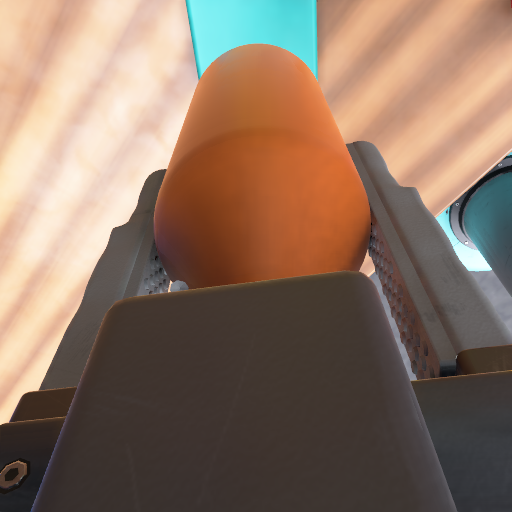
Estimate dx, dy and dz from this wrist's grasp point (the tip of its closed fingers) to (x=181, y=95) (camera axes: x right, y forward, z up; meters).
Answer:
(-0.060, 0.188, 0.097)

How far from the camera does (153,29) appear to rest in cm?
32.7

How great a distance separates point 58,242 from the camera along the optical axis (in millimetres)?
434

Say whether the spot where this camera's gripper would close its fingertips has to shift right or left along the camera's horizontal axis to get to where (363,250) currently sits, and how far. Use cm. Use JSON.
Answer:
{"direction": "right", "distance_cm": 2.6}

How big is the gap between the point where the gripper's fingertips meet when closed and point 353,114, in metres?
0.228

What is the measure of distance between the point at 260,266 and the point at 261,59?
105 millimetres

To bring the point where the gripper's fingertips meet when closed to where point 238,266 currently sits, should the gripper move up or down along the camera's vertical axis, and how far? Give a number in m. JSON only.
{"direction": "down", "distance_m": 0.031}

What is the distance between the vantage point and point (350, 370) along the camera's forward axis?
3.9 centimetres

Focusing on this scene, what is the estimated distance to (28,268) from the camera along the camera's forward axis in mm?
453

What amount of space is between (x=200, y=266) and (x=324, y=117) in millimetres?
64

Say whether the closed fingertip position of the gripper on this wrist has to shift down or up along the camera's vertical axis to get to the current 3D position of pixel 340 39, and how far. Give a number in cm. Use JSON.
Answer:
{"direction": "up", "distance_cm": 12.9}

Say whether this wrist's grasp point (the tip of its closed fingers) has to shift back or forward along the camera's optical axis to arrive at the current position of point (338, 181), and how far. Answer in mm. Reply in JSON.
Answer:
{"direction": "back", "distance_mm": 59}

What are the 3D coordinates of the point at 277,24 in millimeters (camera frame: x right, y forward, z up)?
(15, 317, 162)

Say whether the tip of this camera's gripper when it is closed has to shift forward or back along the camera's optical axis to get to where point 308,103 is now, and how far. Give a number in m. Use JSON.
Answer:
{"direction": "back", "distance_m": 0.031}

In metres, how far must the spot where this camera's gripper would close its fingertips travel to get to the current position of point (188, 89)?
0.218

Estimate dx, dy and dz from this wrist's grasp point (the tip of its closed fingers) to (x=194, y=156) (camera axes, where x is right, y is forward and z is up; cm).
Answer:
(-1.7, -5.7, -0.5)

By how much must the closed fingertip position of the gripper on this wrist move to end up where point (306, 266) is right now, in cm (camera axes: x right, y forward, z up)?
(0.9, -7.0, -3.1)

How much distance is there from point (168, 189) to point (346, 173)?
4.4 cm

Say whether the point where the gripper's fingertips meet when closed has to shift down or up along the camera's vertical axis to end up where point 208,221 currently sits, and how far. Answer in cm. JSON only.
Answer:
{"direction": "down", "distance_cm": 2.1}

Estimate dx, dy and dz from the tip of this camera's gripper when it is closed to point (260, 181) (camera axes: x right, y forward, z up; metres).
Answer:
(-0.001, -0.066, -0.012)
